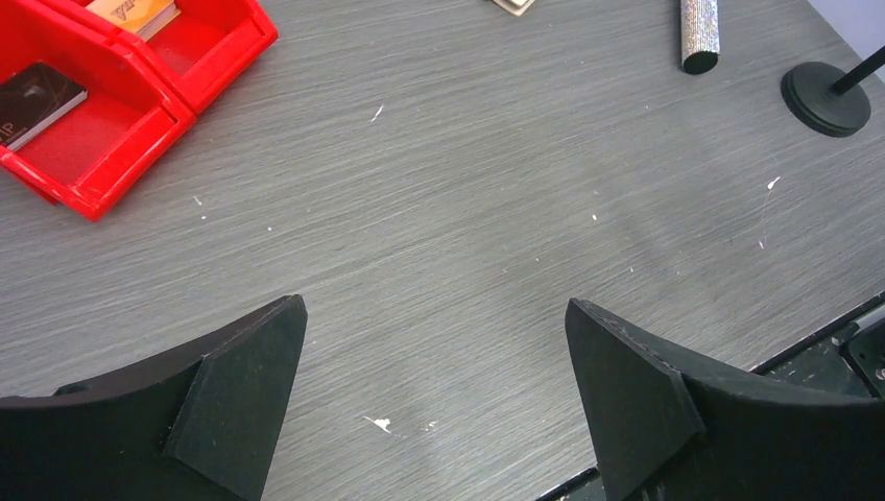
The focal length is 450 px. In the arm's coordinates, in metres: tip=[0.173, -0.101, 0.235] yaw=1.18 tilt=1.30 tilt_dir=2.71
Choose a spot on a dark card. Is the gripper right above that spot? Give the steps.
Dark card: pixel (41, 94)
Going straight down, the gripper lands at: (392, 392)
Error right in the picture ≈ -0.315 m
Error up in the picture ≈ 0.238 m
Picture right, in the arm's axes = (cos(yaw), sin(yaw)) = (cos(1.18), sin(1.18)) = (0.381, 0.925)
Picture up, in the arm's axes = (-sin(yaw), cos(yaw)) = (-0.925, 0.381)
Move = error right × picture right + error up × picture up = -0.315 × (0.381, 0.925) + 0.238 × (-0.925, 0.381) = (-0.340, -0.201) m
Target = tip + move = (0.173, -0.101) + (-0.340, -0.201) = (-0.167, -0.302) m
Length of the move = √((-0.340)² + (-0.201)²) = 0.395 m
Lined up (within 0.02 m)? 0.395 ≥ 0.02, so no
